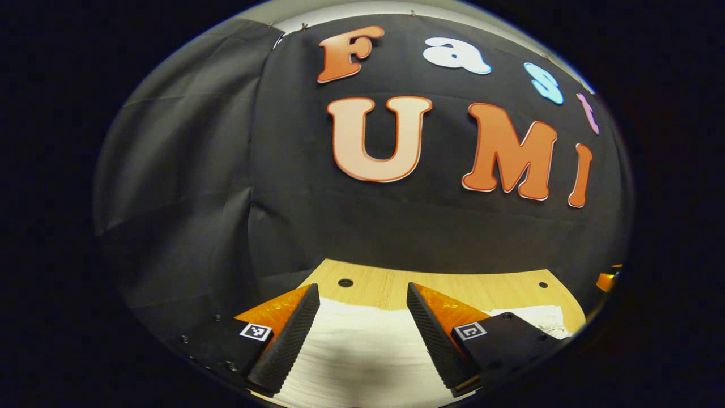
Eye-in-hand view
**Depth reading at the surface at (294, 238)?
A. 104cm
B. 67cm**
B

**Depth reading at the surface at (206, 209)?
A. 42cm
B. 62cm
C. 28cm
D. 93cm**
A

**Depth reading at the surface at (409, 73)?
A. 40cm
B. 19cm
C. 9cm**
A

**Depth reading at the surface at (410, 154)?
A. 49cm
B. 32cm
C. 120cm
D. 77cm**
A

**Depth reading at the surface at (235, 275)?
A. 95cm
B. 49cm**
B

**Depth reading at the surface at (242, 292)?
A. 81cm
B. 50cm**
B

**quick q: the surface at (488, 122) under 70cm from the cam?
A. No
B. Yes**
B

